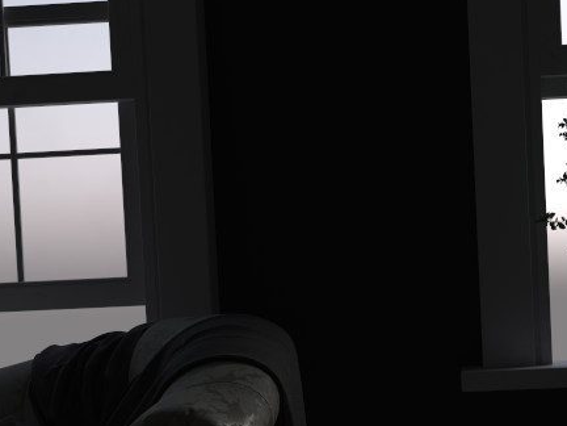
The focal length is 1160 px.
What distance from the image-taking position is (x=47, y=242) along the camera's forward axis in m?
4.30

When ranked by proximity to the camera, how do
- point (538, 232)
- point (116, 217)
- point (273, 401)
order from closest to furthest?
point (273, 401), point (538, 232), point (116, 217)

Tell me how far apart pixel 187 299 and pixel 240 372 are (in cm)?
135

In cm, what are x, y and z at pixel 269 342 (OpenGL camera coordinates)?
(-4, -33, -301)

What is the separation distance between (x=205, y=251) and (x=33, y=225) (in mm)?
664

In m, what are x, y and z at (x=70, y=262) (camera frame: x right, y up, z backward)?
(-0.76, -0.18, -4.29)

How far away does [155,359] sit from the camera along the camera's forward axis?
323 centimetres

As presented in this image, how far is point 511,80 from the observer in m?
3.97

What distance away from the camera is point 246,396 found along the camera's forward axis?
2659mm

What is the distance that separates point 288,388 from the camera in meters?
2.87

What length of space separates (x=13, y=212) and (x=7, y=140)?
259mm

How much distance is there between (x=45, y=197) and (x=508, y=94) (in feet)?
5.53

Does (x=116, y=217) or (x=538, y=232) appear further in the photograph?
(x=116, y=217)

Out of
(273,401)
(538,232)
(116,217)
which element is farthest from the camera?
(116,217)

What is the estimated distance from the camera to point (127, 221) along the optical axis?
167 inches

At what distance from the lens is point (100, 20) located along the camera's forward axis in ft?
14.0

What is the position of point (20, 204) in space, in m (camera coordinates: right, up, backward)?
(-0.93, 0.02, -4.33)

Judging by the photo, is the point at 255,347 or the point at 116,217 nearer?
the point at 255,347

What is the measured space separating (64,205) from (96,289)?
0.32 meters

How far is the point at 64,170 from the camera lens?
4316mm

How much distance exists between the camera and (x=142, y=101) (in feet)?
13.8

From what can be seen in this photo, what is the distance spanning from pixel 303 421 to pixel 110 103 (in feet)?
5.35
